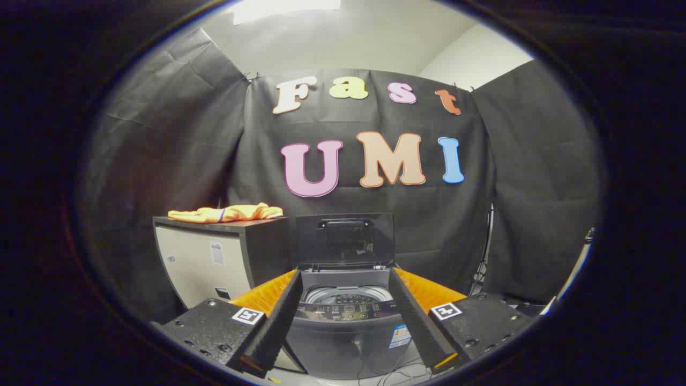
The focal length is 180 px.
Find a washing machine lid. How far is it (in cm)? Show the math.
Pixel: (346, 240)
Endpoints: (297, 242), (394, 240)
Apparent span = √((394 - 297)² + (242 - 240)²) = 97 px
True span ≈ 33.4 cm
Depth = focal length · true span / apparent span = 180 · 33.4 / 97 = 62.0 cm
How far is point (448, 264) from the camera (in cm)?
81.9
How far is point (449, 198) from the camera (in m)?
0.834
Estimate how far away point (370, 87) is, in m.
0.846
